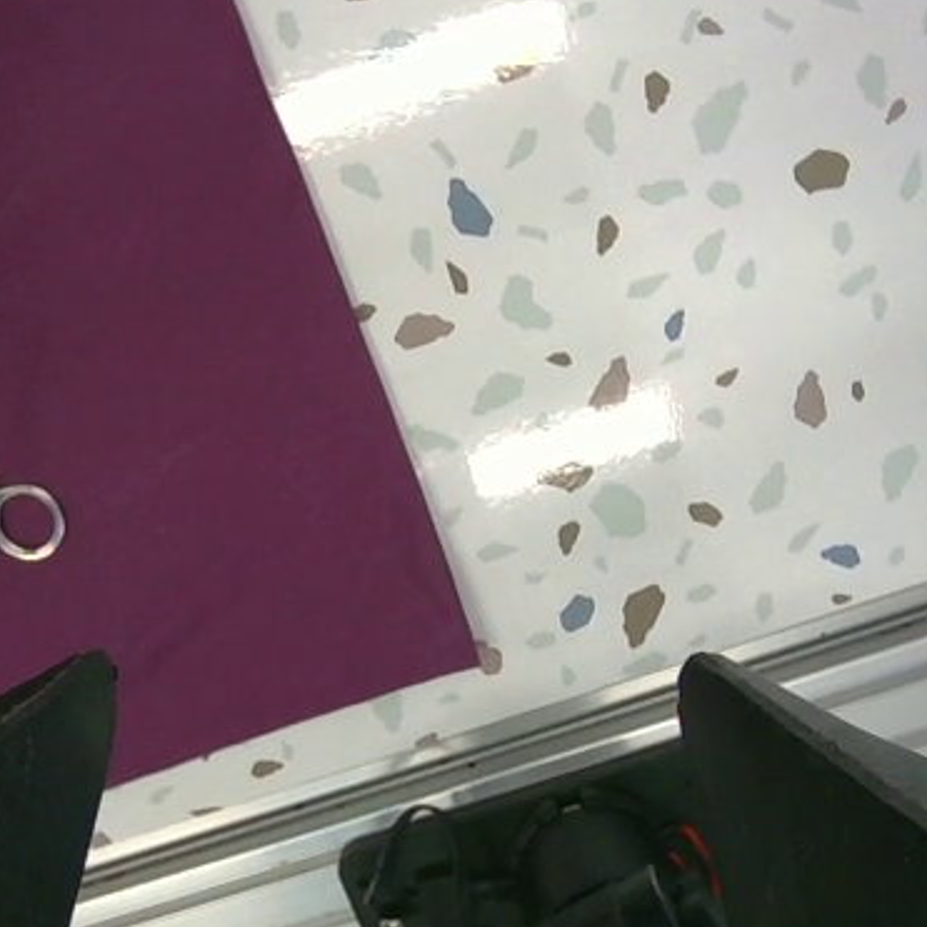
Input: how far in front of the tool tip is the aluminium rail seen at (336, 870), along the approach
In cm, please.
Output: 8 centimetres.
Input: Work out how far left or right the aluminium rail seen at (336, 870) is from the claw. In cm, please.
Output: Left 3 centimetres.
